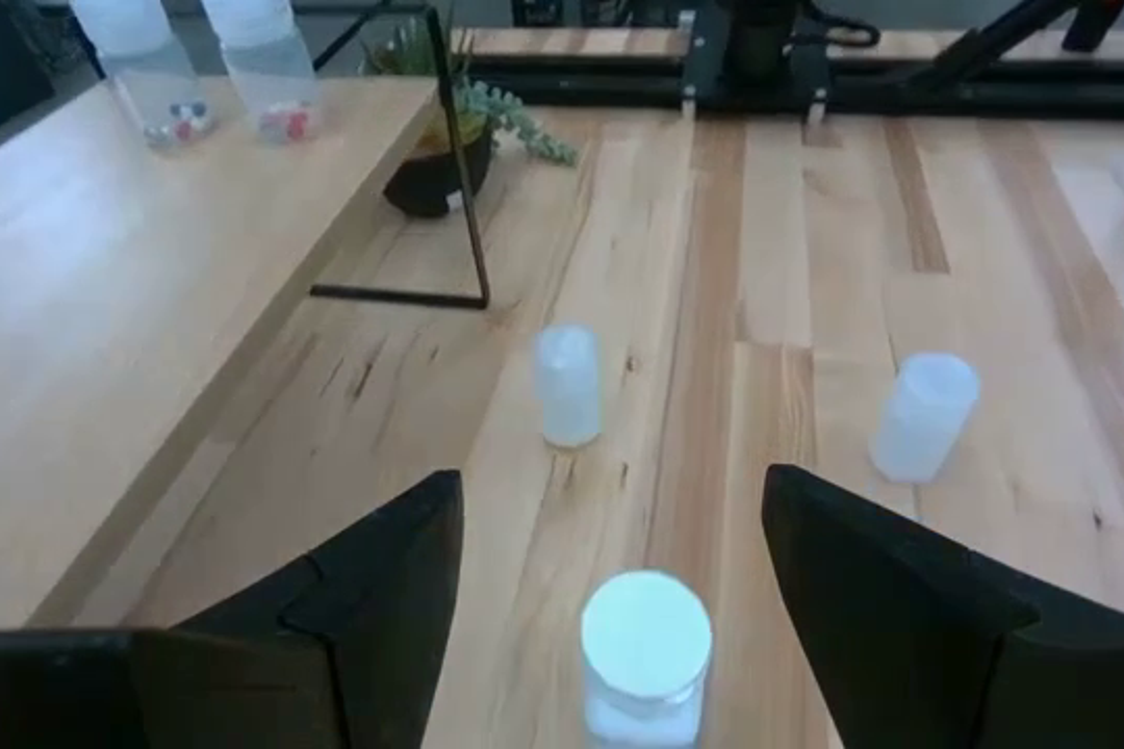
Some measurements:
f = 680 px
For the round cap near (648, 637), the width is 1.5 inches.
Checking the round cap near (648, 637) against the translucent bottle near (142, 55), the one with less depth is the round cap.
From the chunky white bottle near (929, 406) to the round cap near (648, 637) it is 7.0 inches.
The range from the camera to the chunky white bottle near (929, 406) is 11.5 inches.
